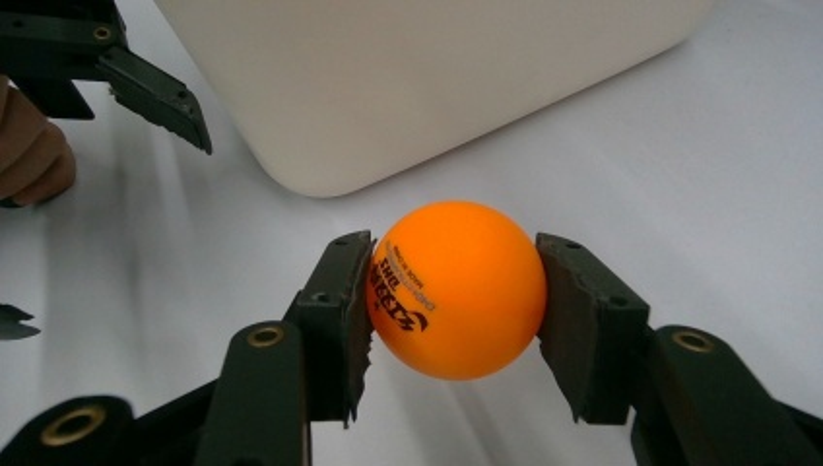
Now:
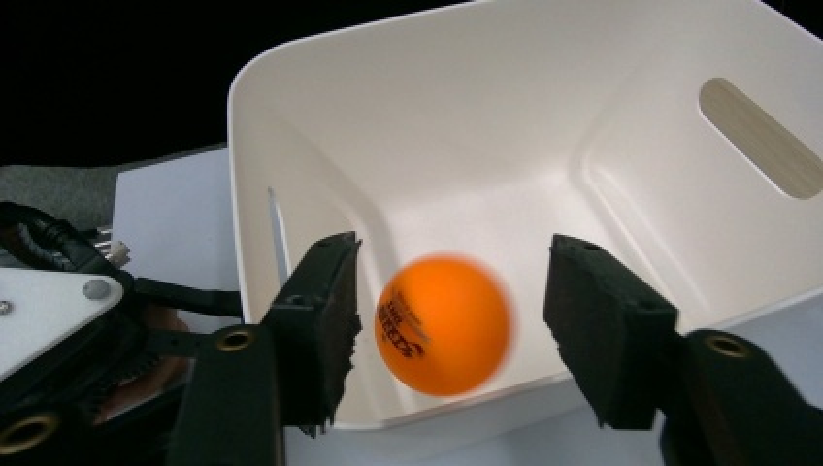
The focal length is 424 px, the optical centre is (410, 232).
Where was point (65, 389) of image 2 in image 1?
out of view
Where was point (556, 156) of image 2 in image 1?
out of view
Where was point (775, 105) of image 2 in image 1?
out of view
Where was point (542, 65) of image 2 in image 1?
out of view
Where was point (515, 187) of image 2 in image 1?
out of view
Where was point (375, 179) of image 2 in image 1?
out of view
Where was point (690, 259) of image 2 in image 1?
out of view
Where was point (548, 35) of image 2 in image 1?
out of view
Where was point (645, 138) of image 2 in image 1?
out of view
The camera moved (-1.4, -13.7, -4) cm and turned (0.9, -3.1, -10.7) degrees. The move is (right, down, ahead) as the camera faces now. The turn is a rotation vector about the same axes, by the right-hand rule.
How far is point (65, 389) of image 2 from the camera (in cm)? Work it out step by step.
In image 1: out of view, so can't triangulate
Depth by eye: about 16.4 cm
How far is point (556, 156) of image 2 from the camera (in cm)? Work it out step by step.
In image 1: out of view, so can't triangulate
Depth by eye: about 32.5 cm
